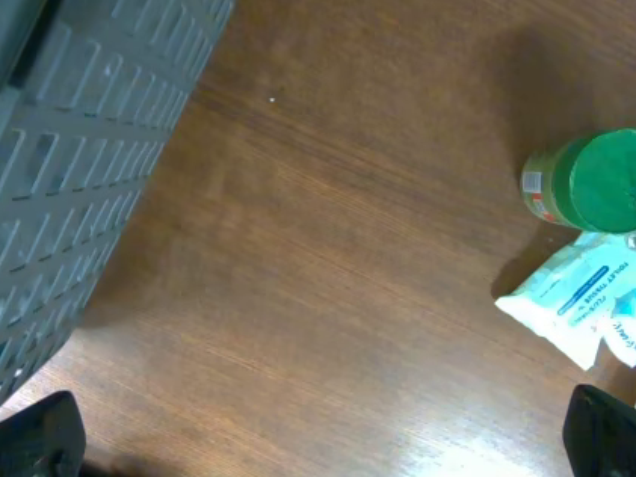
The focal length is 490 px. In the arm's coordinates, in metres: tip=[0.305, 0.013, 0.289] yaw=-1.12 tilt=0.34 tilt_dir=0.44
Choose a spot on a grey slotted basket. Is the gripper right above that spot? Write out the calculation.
Grey slotted basket: at (21, 189)
Going straight down, the gripper lands at: (326, 243)
Gap right in the image: about -0.114 m
Gap up in the image: about 0.043 m
Image right, in the arm's axes = (cos(yaw), sin(yaw)) = (cos(-1.12), sin(-1.12)) = (0.436, -0.900)
Image up, in the arm's axes = (-sin(yaw), cos(yaw)) = (0.900, 0.436)
Move = gap right * image right + gap up * image up = -0.114 * (0.436, -0.900) + 0.043 * (0.900, 0.436) = (-0.011, 0.121) m
Target = tip + move = (0.305, 0.013) + (-0.011, 0.121) = (0.294, 0.134) m
Distance to move = sqrt((-0.011)^2 + 0.121^2) = 0.121 m
Lined up (within 0.02 m)? 0.121 >= 0.02, so no
